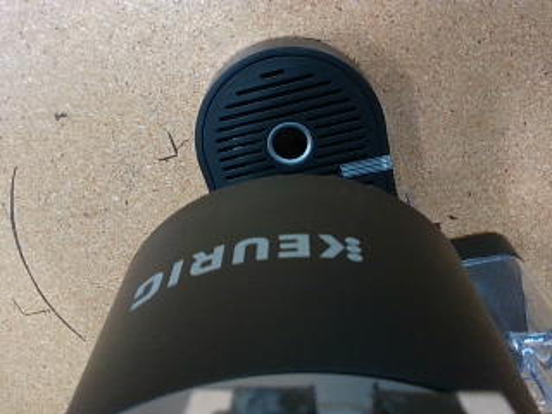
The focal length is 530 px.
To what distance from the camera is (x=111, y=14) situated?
0.320 metres

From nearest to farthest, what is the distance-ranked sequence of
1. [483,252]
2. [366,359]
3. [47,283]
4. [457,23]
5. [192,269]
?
1. [366,359]
2. [192,269]
3. [457,23]
4. [483,252]
5. [47,283]

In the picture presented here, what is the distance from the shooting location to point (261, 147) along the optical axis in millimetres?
330

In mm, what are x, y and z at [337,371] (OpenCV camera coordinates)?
(9, 28, 88)

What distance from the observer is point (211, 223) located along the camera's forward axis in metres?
0.138

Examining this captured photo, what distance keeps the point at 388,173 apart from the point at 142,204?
0.177 meters

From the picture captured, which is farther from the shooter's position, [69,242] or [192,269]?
[69,242]

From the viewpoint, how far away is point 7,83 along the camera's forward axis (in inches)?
13.39

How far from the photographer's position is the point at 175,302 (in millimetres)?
114

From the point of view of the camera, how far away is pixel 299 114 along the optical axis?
319 mm

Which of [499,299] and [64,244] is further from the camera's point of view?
[64,244]

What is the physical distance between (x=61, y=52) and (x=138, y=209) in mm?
117

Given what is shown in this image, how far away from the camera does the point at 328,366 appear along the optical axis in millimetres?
89

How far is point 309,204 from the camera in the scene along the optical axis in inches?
5.41

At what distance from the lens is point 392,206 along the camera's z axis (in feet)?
0.489

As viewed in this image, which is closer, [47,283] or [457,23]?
[457,23]

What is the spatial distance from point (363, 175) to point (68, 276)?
0.243m

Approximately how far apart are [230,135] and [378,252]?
0.713ft

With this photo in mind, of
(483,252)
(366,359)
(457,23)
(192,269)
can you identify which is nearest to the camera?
(366,359)

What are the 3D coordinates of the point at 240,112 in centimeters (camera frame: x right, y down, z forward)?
(-2.7, -5.7, 32.1)

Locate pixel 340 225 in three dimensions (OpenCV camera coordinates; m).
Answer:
(0.014, 0.005, 0.130)

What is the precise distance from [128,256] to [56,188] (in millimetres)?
72

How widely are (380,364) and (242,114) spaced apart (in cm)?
24.8
